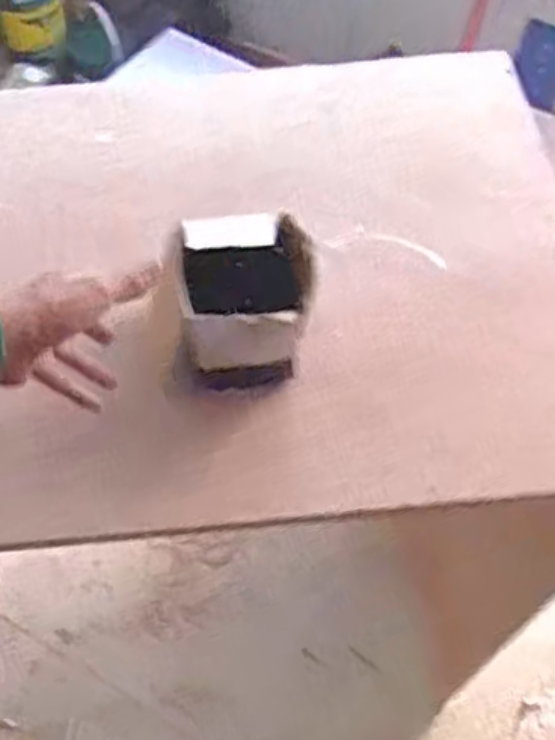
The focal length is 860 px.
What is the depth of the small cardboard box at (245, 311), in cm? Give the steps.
Edges: (243, 214), (243, 388)
Real size ≈ 15.7 cm
Size in pixels = 388 - 214 = 174 px
Depth = focal length × real size / size in pixels = 860 × 15.7 / 174 = 77.6 cm
